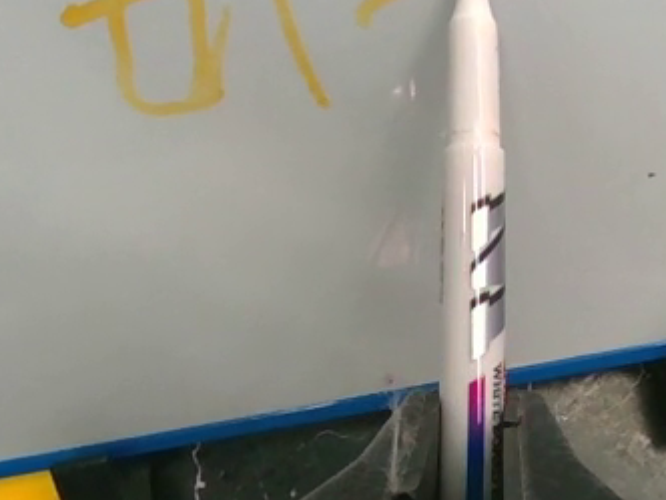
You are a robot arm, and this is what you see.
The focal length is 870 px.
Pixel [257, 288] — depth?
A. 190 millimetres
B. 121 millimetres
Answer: A
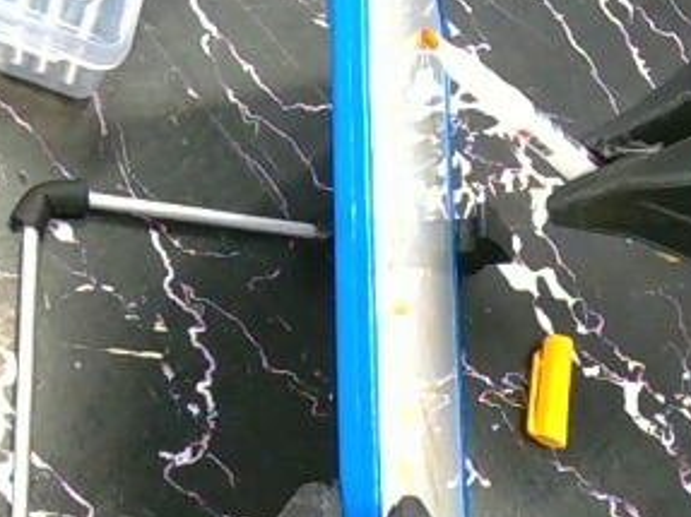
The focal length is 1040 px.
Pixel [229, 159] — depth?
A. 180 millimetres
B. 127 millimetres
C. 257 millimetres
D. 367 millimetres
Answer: D
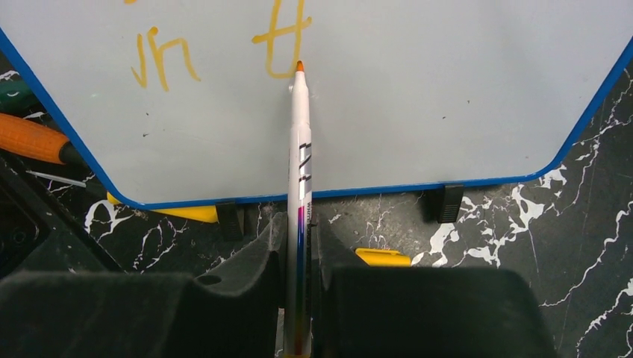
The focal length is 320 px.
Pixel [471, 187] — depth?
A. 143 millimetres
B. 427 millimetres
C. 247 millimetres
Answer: C
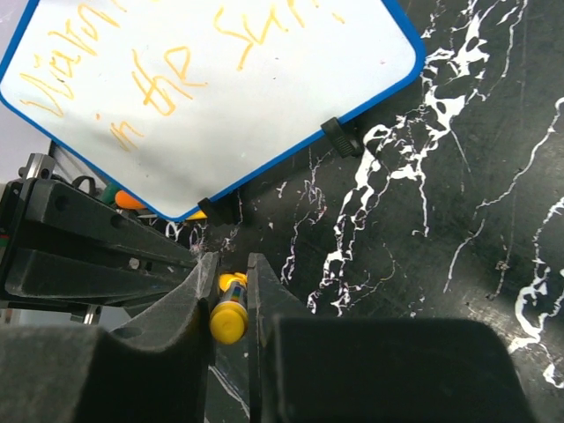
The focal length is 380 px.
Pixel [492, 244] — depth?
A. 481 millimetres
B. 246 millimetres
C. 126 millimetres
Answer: B
